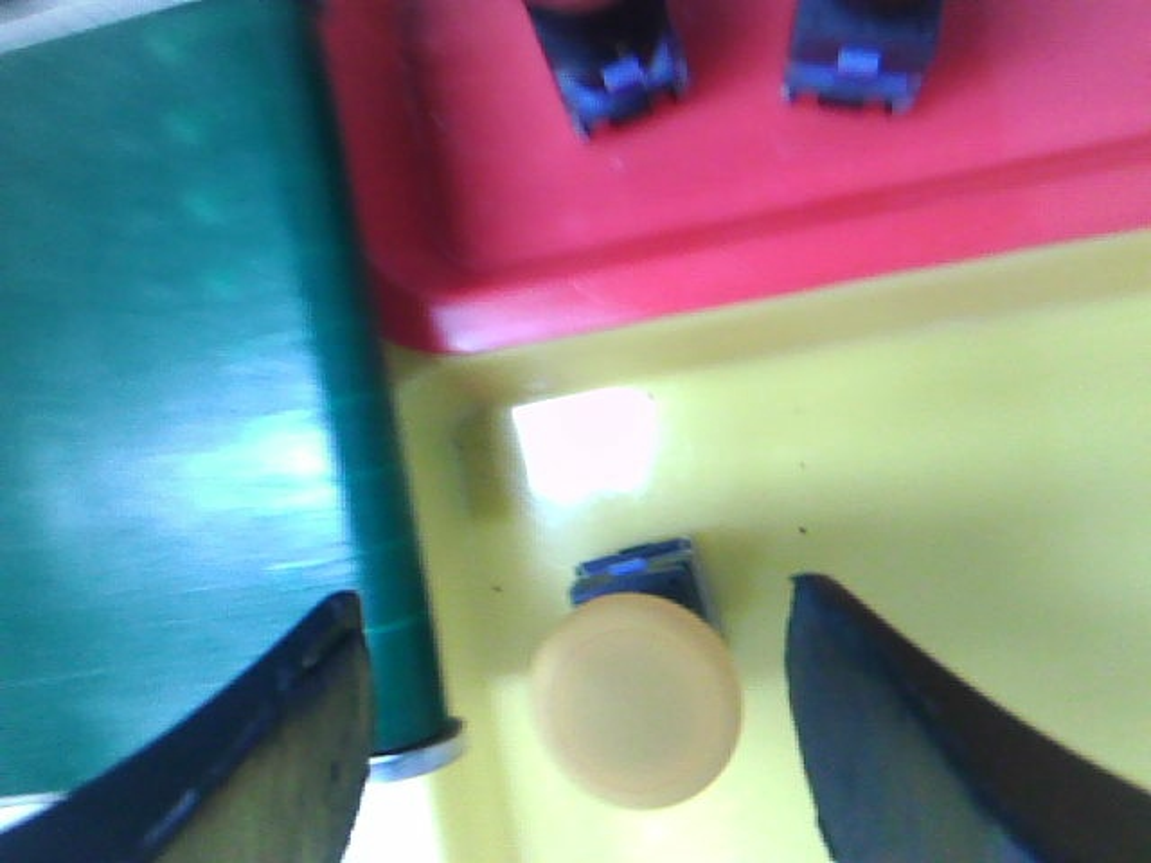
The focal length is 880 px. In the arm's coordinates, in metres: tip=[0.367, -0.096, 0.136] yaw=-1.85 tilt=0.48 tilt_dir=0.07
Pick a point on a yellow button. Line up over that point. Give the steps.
Yellow button: at (637, 700)
Spot straight below the gripper: (627, 609)
Error right in the image ≈ 0.002 m
Error up in the image ≈ -0.016 m
Image right, in the arm's axes = (cos(yaw), sin(yaw)) = (cos(-1.85), sin(-1.85)) = (-0.276, -0.961)
Image up, in the arm's axes = (-sin(yaw), cos(yaw)) = (0.961, -0.276)
Move = error right * image right + error up * image up = 0.002 * (-0.276, -0.961) + (-0.016) * (0.961, -0.276) = (-0.016, 0.002) m
Target = tip + move = (0.367, -0.096) + (-0.016, 0.002) = (0.351, -0.094) m
Length of the move = sqrt((-0.016)^2 + 0.002^2) = 0.016 m
Lined up already (within 0.02 m)? 0.016 < 0.02, so yes
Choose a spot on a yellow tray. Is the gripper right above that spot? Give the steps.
Yellow tray: at (928, 439)
Spot straight below the gripper: (627, 609)
Error right in the image ≈ 0.069 m
Error up in the image ≈ 0.032 m
Image right, in the arm's axes = (cos(yaw), sin(yaw)) = (cos(-1.85), sin(-1.85)) = (-0.276, -0.961)
Image up, in the arm's axes = (-sin(yaw), cos(yaw)) = (0.961, -0.276)
Move = error right * image right + error up * image up = 0.069 * (-0.276, -0.961) + 0.032 * (0.961, -0.276) = (0.012, -0.075) m
Target = tip + move = (0.367, -0.096) + (0.012, -0.075) = (0.379, -0.171) m
Length of the move = sqrt(0.012^2 + (-0.075)^2) = 0.076 m
Lined up (within 0.02 m)? 0.076 >= 0.02, so no
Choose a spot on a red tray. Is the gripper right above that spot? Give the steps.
Red tray: at (513, 232)
Spot straight below the gripper: (627, 609)
Error right in the image ≈ -0.036 m
Error up in the image ≈ 0.093 m
Image right, in the arm's axes = (cos(yaw), sin(yaw)) = (cos(-1.85), sin(-1.85)) = (-0.276, -0.961)
Image up, in the arm's axes = (-sin(yaw), cos(yaw)) = (0.961, -0.276)
Move = error right * image right + error up * image up = -0.036 * (-0.276, -0.961) + 0.093 * (0.961, -0.276) = (0.099, 0.009) m
Target = tip + move = (0.367, -0.096) + (0.099, 0.009) = (0.466, -0.087) m
Length of the move = sqrt(0.099^2 + 0.009^2) = 0.099 m
Lined up (within 0.02 m)? 0.099 >= 0.02, so no
